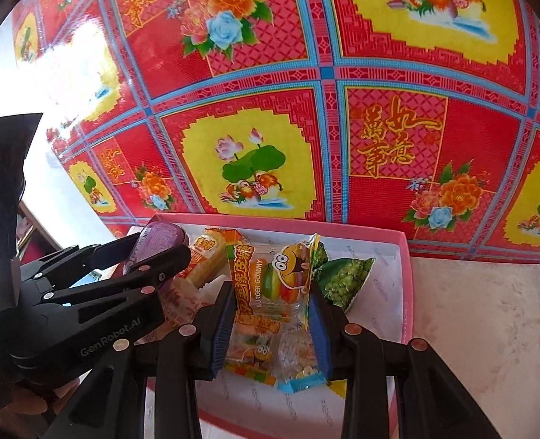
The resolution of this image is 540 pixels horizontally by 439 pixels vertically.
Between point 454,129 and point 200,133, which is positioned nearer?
point 454,129

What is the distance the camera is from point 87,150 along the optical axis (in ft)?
0.732

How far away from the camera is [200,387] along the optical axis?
0.455 feet

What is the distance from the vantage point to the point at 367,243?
0.188 meters

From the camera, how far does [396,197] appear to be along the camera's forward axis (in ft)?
0.504

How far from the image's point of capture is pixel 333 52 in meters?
0.098

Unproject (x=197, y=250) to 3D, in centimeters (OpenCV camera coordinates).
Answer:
(-7.1, 3.0, 21.4)

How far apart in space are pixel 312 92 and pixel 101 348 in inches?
6.78

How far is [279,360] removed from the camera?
12.9cm

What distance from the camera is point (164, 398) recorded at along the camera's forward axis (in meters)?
0.040

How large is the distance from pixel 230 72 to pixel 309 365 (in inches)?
7.44

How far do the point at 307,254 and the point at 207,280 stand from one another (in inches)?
5.22

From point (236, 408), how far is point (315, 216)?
0.568 feet

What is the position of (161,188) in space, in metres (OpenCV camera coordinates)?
(-0.122, -0.035, 0.233)

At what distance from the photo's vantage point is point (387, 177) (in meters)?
0.146

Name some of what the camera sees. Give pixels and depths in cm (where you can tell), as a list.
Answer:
- box (406, 276): 14.5 cm
- clear candy wrapper (297, 353)
- burger gummy packet (271, 287): 10.3 cm
- green pea packet (345, 280): 15.1 cm
- purple tin (161, 239): 16.0 cm
- yellow-orange packet (209, 261): 20.5 cm

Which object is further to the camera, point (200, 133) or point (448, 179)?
point (200, 133)

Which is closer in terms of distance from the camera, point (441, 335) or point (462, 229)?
point (441, 335)
